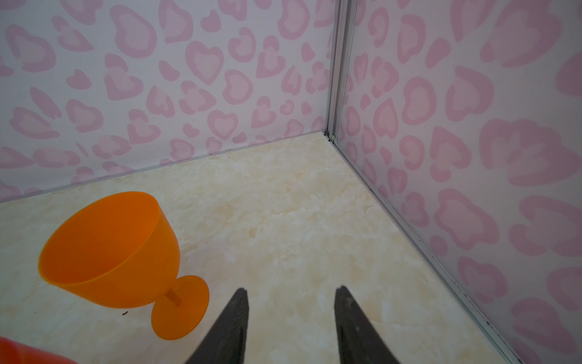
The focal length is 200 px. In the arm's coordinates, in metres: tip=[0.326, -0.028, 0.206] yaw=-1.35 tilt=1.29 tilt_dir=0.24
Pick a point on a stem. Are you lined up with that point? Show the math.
Stem: at (178, 302)
Where the gripper would land if lowered straight down: below the image
Offset right in the image ≈ -0.156 m
Offset up in the image ≈ 0.065 m
Image right, in the arm's axes = (cos(yaw), sin(yaw)) = (cos(-1.35), sin(-1.35)) = (0.219, -0.976)
Image up, in the arm's axes = (-sin(yaw), cos(yaw)) = (0.976, 0.219)
Move = offset right × image right + offset up × image up = -0.156 × (0.219, -0.976) + 0.065 × (0.976, 0.219) = (0.029, 0.166) m
Target = tip + move = (0.326, -0.028) + (0.029, 0.166) = (0.355, 0.138) m
Length of the move = √(0.029² + 0.166²) = 0.169 m
Lined up (within 0.02 m)? 0.169 ≥ 0.02, so no
